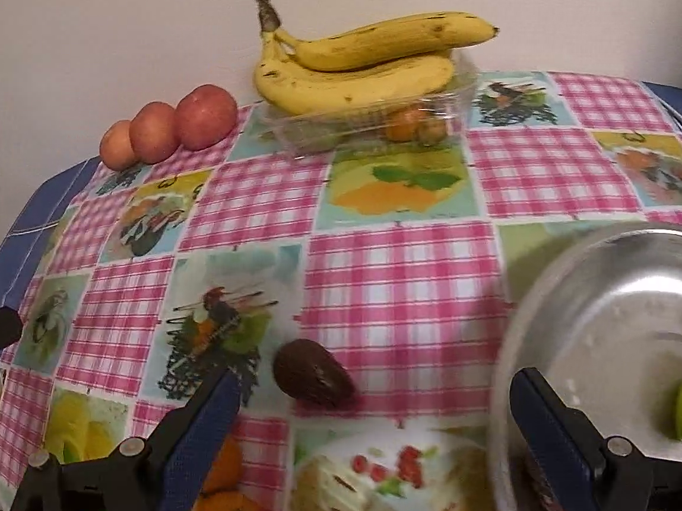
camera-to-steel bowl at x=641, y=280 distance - 184 mm
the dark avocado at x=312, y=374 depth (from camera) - 174 mm
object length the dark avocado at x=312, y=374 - 50 mm
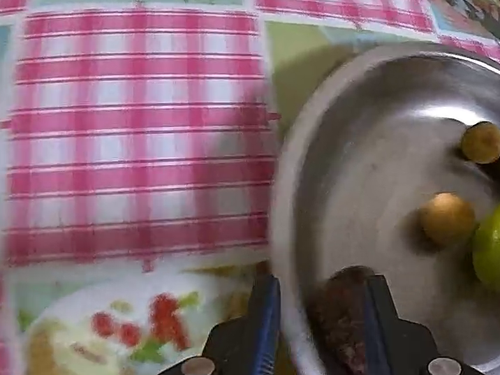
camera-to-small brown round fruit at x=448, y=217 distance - 199 mm
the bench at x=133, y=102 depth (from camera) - 179 mm
